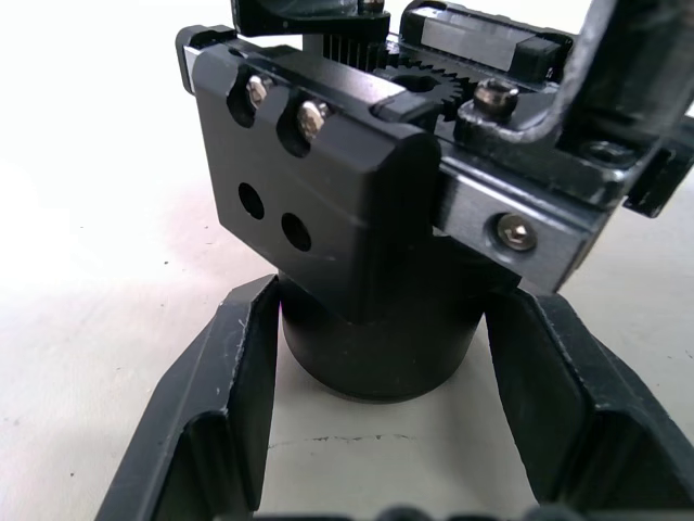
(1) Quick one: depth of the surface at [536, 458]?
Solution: 7 cm
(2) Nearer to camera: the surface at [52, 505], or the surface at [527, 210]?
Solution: the surface at [527, 210]
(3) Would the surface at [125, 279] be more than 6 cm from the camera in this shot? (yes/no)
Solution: yes
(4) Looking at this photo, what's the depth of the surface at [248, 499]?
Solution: 7 cm
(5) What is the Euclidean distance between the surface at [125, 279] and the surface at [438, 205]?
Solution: 10 cm
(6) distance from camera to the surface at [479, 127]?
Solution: 6 cm
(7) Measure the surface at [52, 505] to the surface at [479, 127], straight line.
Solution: 10 cm
